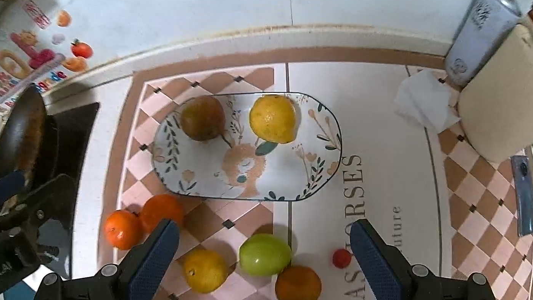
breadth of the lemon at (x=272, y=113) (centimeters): 6.0
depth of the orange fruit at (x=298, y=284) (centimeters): 23.5
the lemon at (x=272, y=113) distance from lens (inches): 11.5
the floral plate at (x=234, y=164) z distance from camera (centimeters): 33.8
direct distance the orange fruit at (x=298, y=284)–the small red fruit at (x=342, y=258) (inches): 2.7
